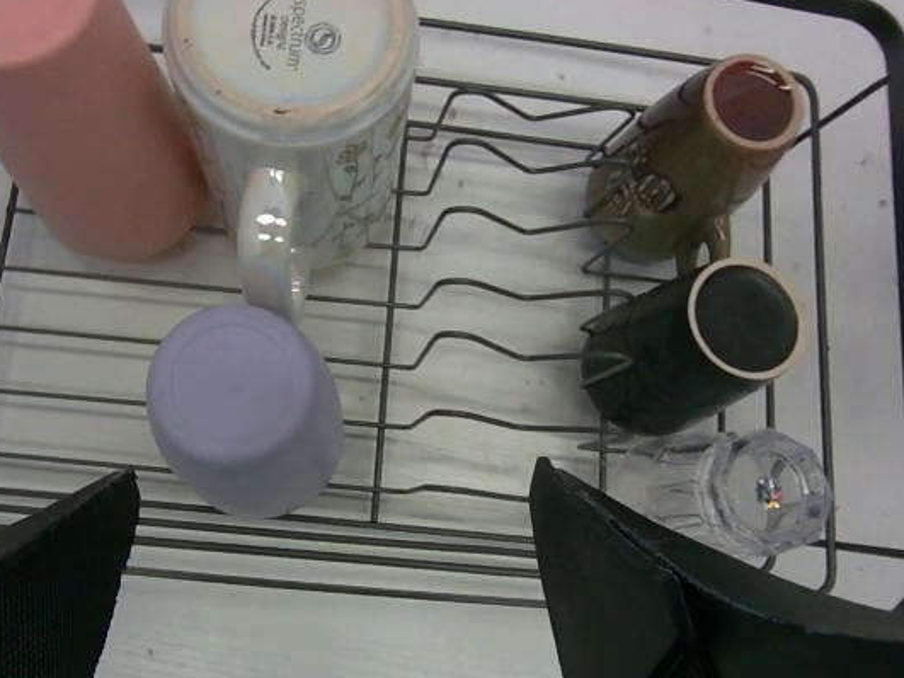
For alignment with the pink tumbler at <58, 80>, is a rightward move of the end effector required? No
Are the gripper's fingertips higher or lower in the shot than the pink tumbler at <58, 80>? The gripper's fingertips are lower in the shot.
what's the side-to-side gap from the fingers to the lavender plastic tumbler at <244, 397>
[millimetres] Just about 30 mm left.
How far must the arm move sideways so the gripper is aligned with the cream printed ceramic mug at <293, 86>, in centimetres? Approximately 1.6 cm left.
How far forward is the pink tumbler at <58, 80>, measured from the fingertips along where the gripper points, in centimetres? Still 13.8 cm.
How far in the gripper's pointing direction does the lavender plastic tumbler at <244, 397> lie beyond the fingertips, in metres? 0.060 m.
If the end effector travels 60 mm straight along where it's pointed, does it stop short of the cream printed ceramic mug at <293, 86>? Yes
